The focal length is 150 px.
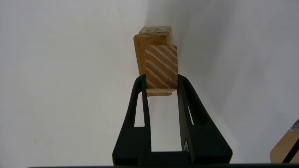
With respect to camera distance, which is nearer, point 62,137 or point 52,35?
point 52,35

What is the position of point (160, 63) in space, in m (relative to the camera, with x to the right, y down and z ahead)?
(0.007, -0.016, 0.110)

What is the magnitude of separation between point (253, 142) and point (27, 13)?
0.34 metres

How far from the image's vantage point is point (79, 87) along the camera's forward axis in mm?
212

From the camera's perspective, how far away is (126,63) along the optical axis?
0.607 ft

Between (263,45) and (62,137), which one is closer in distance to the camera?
(263,45)

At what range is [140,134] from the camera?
0.08m

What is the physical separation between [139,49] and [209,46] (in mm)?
86

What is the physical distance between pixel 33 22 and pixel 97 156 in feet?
0.82

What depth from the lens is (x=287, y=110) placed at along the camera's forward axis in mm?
195

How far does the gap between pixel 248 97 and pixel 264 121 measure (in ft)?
0.17

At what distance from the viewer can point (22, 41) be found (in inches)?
7.25

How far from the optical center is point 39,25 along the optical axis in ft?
0.56

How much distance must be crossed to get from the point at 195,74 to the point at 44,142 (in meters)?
0.31

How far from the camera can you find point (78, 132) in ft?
0.87

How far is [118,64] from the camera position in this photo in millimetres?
187

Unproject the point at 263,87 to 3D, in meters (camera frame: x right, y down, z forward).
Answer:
(0.136, 0.002, 0.182)

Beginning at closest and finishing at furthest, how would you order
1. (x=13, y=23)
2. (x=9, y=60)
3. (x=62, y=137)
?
(x=13, y=23)
(x=9, y=60)
(x=62, y=137)

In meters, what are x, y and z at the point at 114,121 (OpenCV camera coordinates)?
(-0.060, 0.057, 0.240)

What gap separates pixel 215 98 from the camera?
197 millimetres

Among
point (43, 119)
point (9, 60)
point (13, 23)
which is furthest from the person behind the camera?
point (43, 119)

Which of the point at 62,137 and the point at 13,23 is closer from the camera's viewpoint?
the point at 13,23
